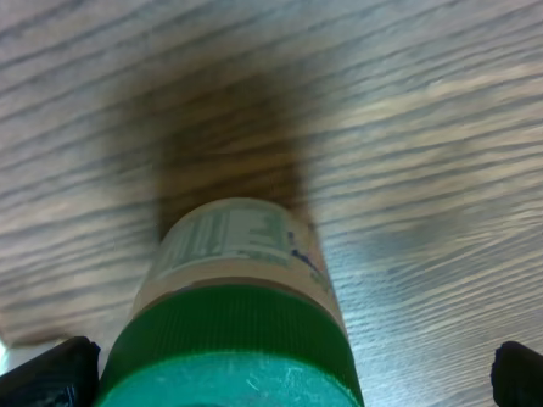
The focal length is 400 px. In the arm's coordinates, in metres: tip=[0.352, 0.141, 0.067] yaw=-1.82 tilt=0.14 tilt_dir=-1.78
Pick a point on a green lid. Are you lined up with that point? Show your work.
Green lid: at (230, 362)
Spot straight below the gripper: (303, 360)
Gap right in the image ≈ -0.016 m
Gap up in the image ≈ 0.015 m
Image right, in the arm's axes = (cos(yaw), sin(yaw)) = (cos(-1.82), sin(-1.82)) = (-0.247, -0.969)
Image up, in the arm's axes = (-sin(yaw), cos(yaw)) = (0.969, -0.247)
Move = gap right * image right + gap up * image up = -0.016 * (-0.247, -0.969) + 0.015 * (0.969, -0.247) = (0.018, 0.012) m
New position = tip + move = (0.352, 0.141) + (0.018, 0.012) = (0.370, 0.153) m
Length of the move = sqrt(0.018^2 + 0.012^2) = 0.022 m
Lined up (within 0.02 m)? 0.022 >= 0.02, so no
